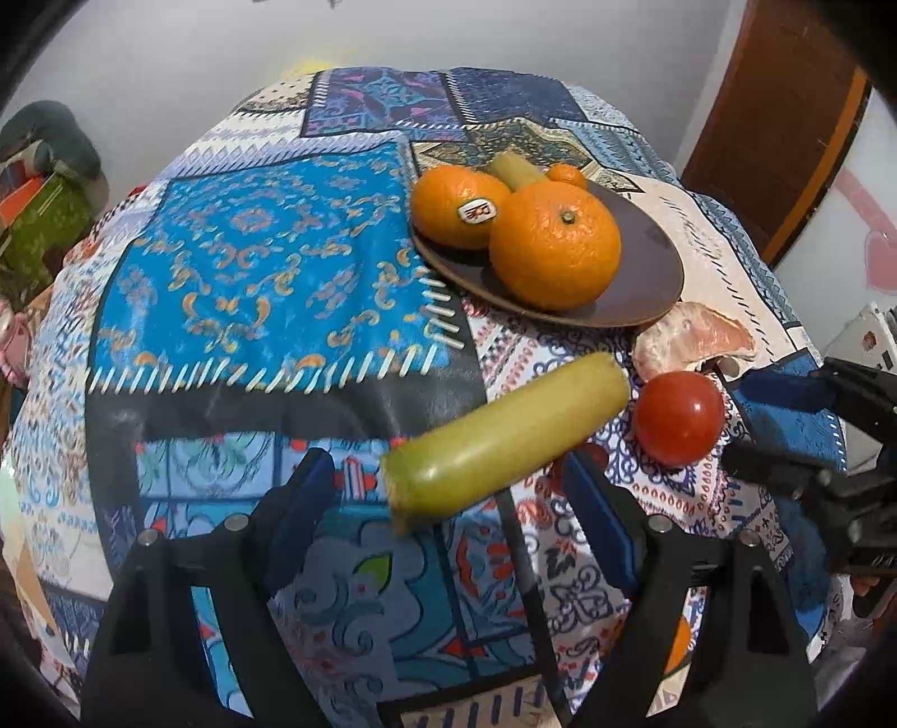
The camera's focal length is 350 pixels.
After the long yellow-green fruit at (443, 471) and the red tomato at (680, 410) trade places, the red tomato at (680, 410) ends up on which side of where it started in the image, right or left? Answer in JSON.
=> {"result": "left"}
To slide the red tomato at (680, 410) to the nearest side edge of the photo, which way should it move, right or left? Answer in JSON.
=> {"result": "right"}
